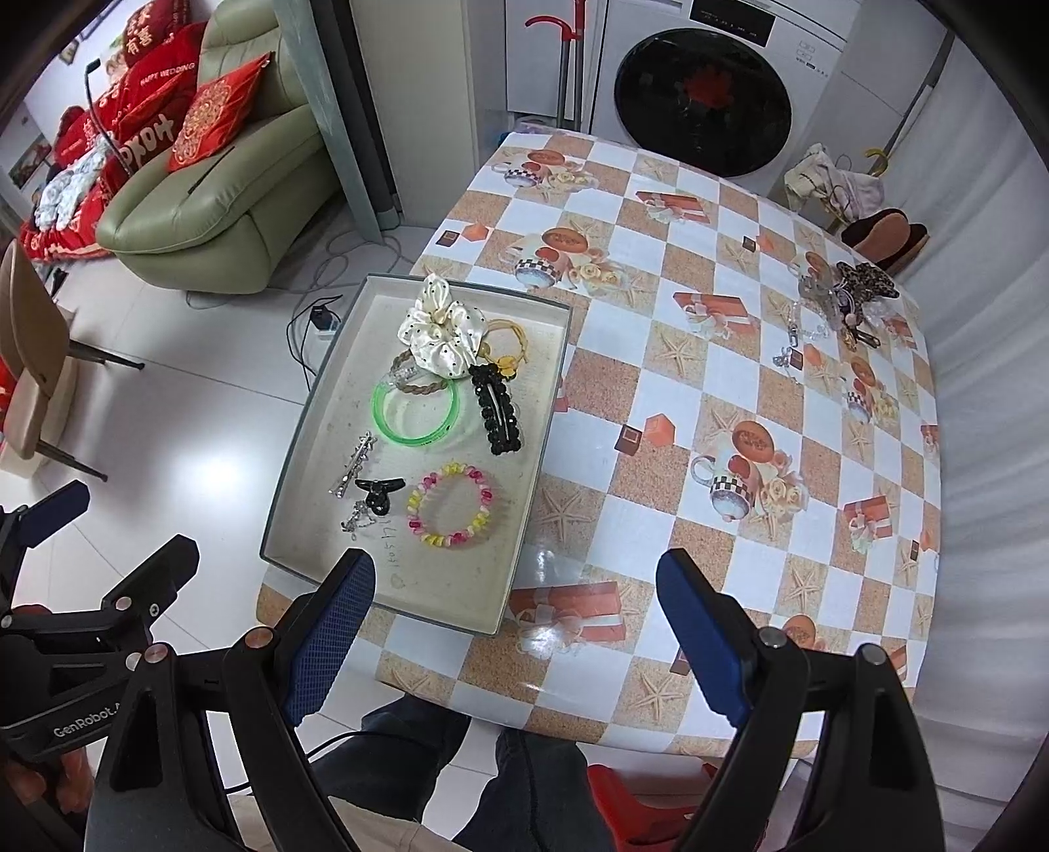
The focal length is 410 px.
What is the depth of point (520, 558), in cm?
32.2
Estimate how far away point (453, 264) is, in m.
0.405
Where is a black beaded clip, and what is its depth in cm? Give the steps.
Position in the image: (490, 386)
Edge pixels: (484, 364), (508, 451)
Size in pixels = sqrt((508 - 484)**2 + (451 - 364)**2) = 90 px
Actual size ~ 7.9 cm
Depth = focal length * actual size / size in pixels = 410 * 7.9 / 90 = 36.0 cm
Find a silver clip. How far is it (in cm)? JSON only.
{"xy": [366, 442], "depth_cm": 33.5}
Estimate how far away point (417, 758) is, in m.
0.368
